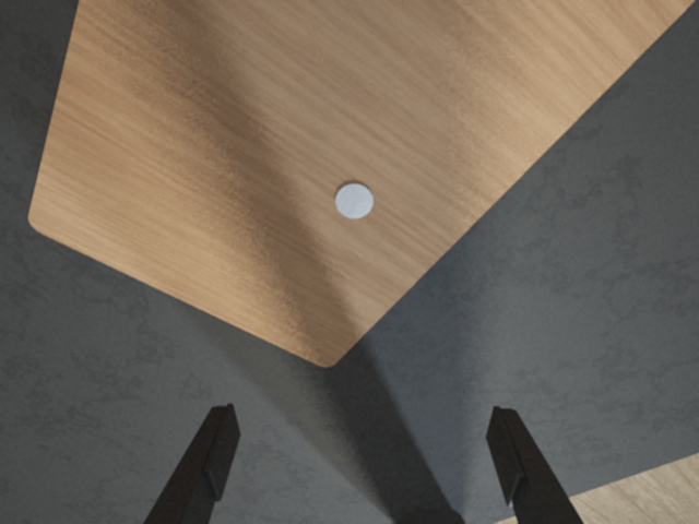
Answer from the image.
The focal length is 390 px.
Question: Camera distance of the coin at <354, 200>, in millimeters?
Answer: 250

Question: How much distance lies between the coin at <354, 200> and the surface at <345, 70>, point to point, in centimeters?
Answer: 7.6

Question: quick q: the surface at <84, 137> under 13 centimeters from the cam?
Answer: No.

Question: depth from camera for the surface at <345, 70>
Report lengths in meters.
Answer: 0.209

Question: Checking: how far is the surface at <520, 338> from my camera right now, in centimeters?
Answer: 31.8

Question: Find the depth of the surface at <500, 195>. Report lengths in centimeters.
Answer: 24.7

